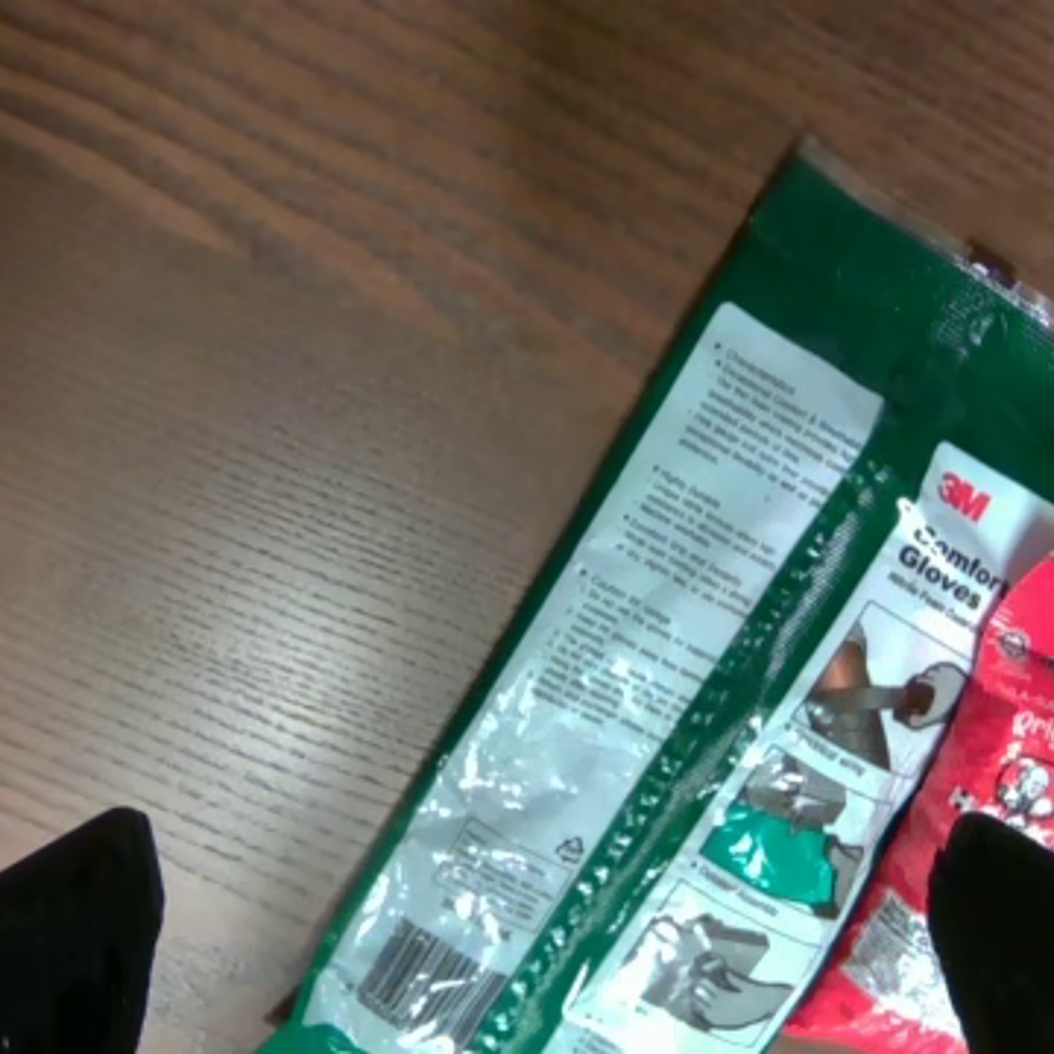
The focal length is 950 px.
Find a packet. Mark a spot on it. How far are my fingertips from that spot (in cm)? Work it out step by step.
Where the fingertips would meet: at (530, 864), depth ≈ 9.5 cm
Packet: at (888, 437), depth ≈ 25.1 cm
Ahead = object depth − fingertip depth = 25.1 − 9.5 = 15.6 cm
Right of the fingertips ≈ 9.3 cm
Down from the fingertips ≈ -5.8 cm
Straight-line distance = √(ahead² + right² + down²) = √(15.6² + 9.3² + (-5.8)²) = 19.1 cm
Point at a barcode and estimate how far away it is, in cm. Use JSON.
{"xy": [425, 991], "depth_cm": 27.9}
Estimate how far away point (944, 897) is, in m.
0.093
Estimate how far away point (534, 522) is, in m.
0.263
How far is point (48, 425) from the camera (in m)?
0.253
